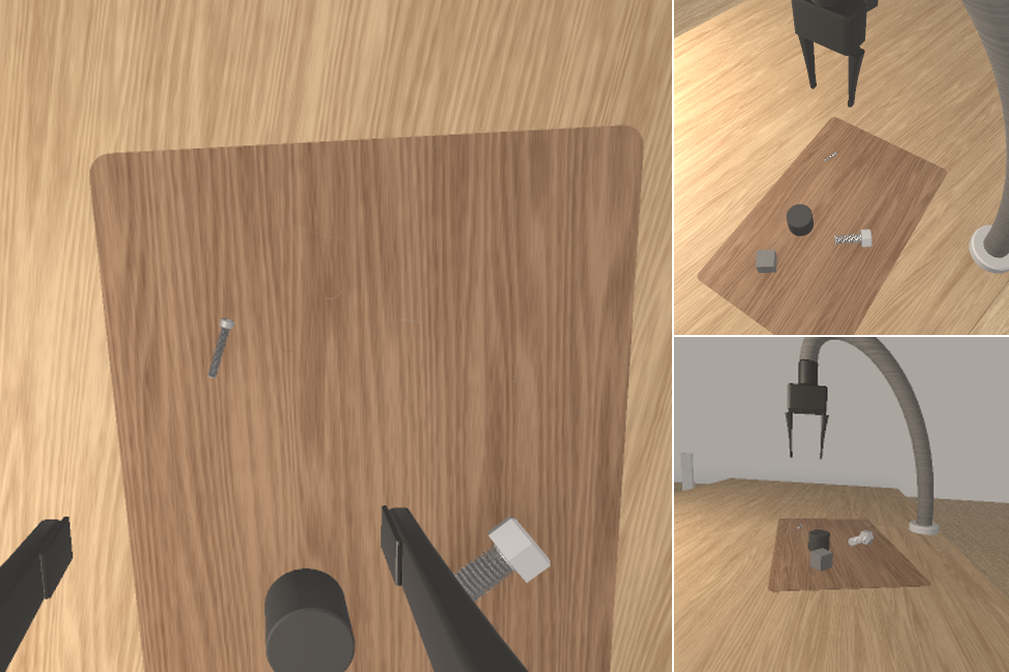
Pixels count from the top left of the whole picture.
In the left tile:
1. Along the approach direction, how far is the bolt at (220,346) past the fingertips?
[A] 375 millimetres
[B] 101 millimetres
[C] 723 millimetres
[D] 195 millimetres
[D]
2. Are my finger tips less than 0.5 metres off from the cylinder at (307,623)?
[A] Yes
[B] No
[A]
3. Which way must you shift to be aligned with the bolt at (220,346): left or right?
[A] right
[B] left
[B]
